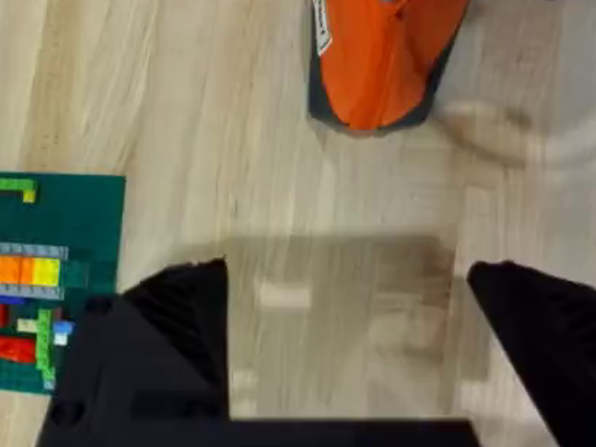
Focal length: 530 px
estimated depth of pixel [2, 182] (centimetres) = 36.4
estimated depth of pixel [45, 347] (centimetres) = 33.1
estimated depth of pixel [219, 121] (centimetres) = 37.5
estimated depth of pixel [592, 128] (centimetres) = 35.8
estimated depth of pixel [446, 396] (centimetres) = 34.5
